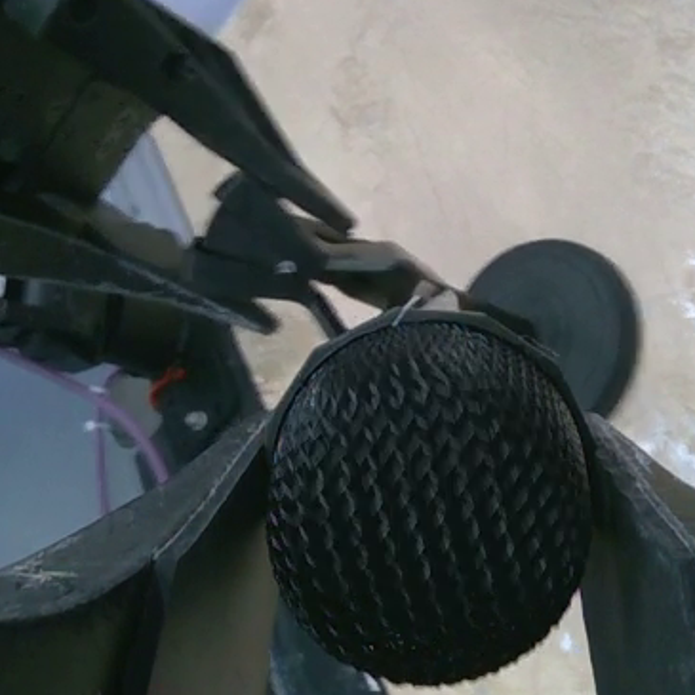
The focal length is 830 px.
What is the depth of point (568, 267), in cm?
42.5
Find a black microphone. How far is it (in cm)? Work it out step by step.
Location: (431, 440)
Endpoints: (425, 684), (434, 311)
Apparent size = sqrt((434 - 425)^2 + (684 - 311)^2) = 373 px
True size ≈ 5.1 cm
Distance = focal length * true size / apparent size = 830 * 5.1 / 373 = 11.3 cm
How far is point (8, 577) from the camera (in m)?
0.075
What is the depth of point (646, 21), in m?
0.440
